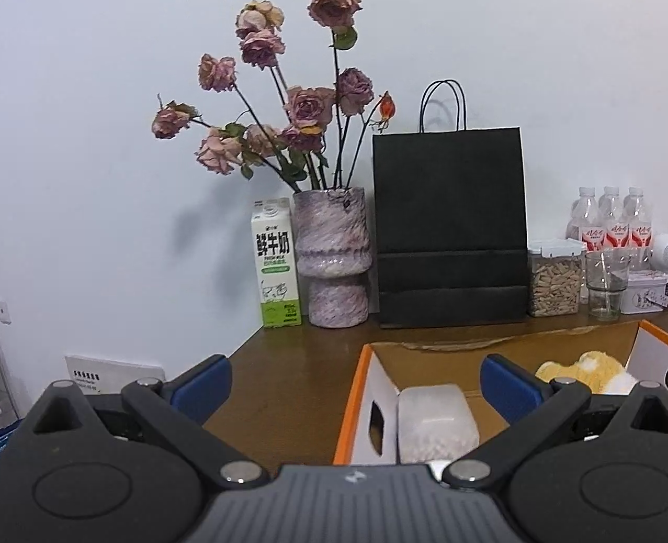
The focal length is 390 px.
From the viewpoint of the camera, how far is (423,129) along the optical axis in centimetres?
69.6

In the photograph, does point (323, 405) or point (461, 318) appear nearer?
point (323, 405)

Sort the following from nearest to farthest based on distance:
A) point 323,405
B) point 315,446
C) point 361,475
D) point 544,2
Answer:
point 361,475 < point 315,446 < point 323,405 < point 544,2

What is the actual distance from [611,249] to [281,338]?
63.5cm

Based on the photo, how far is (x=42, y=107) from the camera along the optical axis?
0.879m

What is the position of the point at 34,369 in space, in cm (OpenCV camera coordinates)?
(-110.3, 36.5, 109.1)

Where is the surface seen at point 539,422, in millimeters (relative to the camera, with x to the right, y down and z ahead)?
(44, 33, 73)

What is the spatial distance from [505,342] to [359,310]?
33.9cm

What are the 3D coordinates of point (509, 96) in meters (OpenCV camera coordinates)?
(0.337, -0.339, 0.649)

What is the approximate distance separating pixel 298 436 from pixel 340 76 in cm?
49.1

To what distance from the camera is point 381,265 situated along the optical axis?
65.3 centimetres

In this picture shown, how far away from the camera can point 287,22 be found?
70.3 centimetres

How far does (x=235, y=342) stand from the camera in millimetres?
870

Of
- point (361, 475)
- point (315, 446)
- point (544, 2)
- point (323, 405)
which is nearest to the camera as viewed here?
point (361, 475)

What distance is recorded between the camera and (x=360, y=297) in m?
0.695

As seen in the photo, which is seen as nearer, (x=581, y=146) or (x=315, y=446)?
(x=315, y=446)

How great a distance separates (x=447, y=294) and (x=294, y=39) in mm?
593

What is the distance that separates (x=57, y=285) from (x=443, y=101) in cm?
115.5

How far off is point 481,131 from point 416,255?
23.5cm

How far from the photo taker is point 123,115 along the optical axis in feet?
2.705

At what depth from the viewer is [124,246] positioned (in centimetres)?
89.0

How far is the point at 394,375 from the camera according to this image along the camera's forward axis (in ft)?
1.360

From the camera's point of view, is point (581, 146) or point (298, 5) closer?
point (581, 146)
